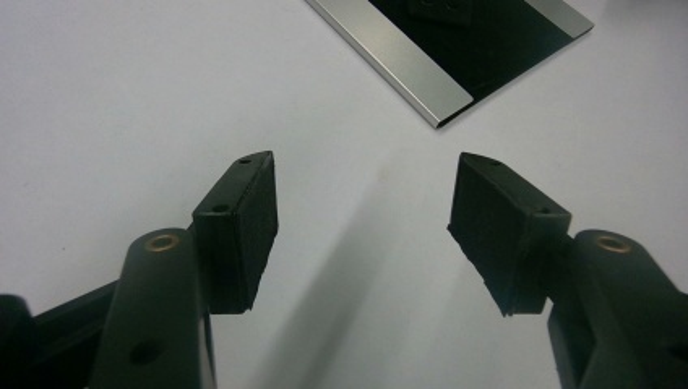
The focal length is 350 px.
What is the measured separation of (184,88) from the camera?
7.08 inches

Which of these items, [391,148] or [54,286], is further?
[391,148]

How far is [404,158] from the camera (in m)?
0.18

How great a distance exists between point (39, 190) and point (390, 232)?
151 mm

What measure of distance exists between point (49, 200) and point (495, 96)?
0.23m

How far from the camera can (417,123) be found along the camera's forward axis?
0.625ft

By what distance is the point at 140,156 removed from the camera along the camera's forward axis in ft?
0.53

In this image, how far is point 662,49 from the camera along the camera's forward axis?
25.3 cm

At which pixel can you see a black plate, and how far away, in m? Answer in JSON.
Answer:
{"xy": [479, 46], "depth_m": 0.224}

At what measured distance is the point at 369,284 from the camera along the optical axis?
0.15 m

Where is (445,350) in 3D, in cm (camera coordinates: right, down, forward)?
(4.0, 6.2, 14.0)

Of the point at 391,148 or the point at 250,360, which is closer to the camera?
the point at 250,360

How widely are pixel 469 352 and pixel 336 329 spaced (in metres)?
0.06

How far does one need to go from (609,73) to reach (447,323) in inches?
8.24

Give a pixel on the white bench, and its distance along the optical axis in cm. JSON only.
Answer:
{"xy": [120, 88], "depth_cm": 17.5}

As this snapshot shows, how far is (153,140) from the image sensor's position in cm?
16.5

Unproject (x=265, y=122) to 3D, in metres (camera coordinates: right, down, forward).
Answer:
(-0.040, -0.037, 0.177)

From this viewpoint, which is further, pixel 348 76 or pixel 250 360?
pixel 348 76

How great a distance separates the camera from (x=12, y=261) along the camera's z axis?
0.437 ft
